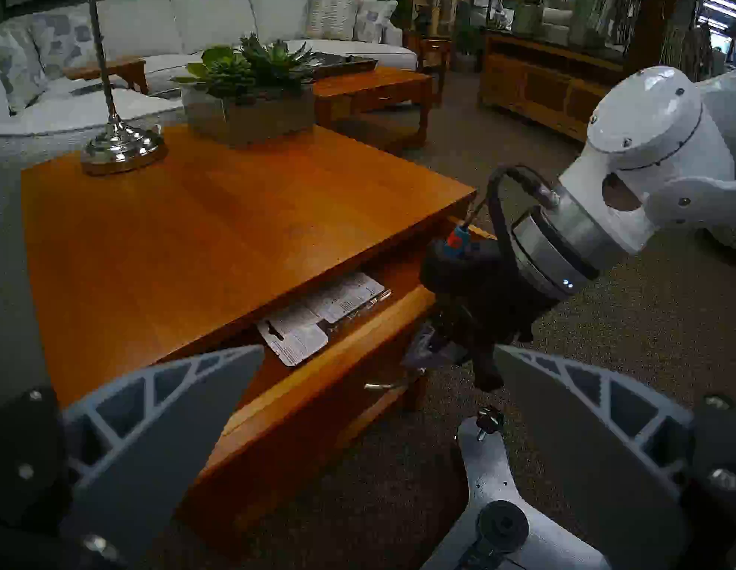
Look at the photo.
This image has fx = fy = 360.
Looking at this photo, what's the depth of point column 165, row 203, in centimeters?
47.3 cm
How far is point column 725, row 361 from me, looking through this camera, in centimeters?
105.1 cm
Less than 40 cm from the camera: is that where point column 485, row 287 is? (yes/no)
Yes
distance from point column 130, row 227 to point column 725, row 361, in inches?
67.4 in
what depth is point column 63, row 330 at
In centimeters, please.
29.8 cm
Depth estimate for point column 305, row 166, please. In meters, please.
0.579 m
